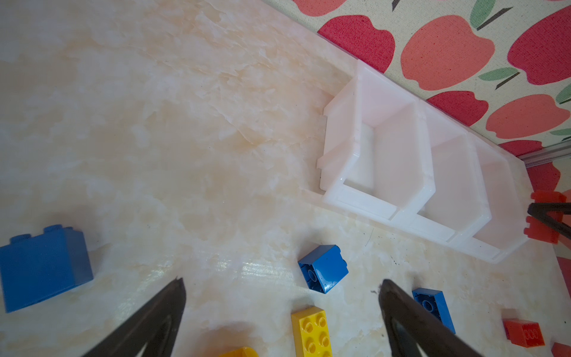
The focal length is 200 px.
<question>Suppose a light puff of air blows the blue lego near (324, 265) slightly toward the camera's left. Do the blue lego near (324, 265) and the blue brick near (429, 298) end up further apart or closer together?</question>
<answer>further apart</answer>
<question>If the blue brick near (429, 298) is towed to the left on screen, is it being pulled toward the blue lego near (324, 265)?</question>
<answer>yes</answer>
